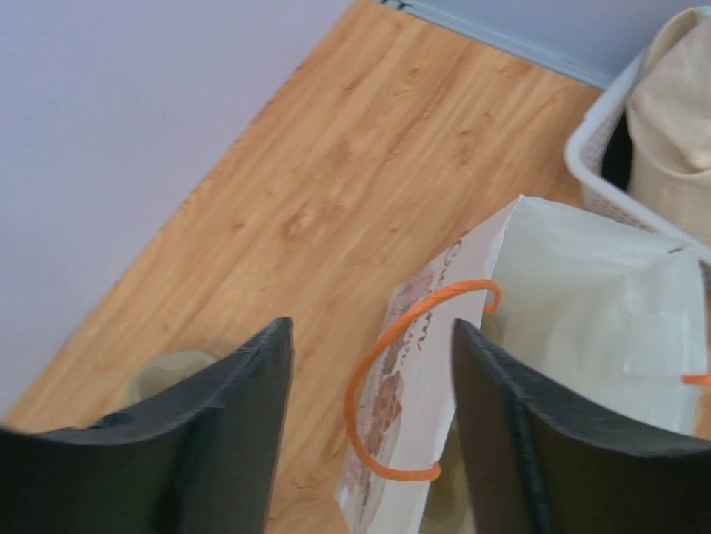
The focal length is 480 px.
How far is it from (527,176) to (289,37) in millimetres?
366

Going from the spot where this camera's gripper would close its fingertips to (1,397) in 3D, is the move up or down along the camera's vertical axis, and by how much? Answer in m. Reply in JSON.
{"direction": "down", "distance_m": 0.127}

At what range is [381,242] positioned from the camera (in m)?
0.57

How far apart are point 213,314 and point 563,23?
1.956ft

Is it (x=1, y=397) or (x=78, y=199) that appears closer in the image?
(x=78, y=199)

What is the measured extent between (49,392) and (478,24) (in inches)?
30.14

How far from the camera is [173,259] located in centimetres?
61.1

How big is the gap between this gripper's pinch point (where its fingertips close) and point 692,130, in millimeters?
388

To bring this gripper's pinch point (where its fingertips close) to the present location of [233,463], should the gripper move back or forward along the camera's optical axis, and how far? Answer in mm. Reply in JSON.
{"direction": "back", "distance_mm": 62}

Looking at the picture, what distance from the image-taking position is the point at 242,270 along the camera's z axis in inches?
23.21

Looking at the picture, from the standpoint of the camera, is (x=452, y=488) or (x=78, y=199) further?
(x=78, y=199)

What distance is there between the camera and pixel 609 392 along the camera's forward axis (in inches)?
10.38

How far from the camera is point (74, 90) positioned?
0.45 m

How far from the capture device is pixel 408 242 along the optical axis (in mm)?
567

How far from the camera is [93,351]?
583mm

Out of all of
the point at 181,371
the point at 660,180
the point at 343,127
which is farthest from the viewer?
the point at 343,127

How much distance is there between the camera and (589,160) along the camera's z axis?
487 mm

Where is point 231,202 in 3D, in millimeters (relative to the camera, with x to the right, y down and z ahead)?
(-160, -84, 629)

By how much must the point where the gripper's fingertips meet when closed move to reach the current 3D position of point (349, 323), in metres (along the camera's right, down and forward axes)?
(-0.011, 0.044, 0.395)

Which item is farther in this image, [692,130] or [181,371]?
[181,371]

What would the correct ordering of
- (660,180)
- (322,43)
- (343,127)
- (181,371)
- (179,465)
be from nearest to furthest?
(179,465) < (660,180) < (181,371) < (343,127) < (322,43)

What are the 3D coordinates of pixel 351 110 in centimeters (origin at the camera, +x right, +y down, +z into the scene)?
(-0.5, -21.0, 65.0)

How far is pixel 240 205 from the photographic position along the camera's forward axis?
62.3cm

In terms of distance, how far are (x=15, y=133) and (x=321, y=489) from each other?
0.43 metres

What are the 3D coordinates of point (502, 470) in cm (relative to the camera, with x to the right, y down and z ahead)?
(2.8, 3.8, 8.9)

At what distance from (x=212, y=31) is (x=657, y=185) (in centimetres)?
49.5

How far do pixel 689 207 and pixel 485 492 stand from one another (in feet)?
1.44
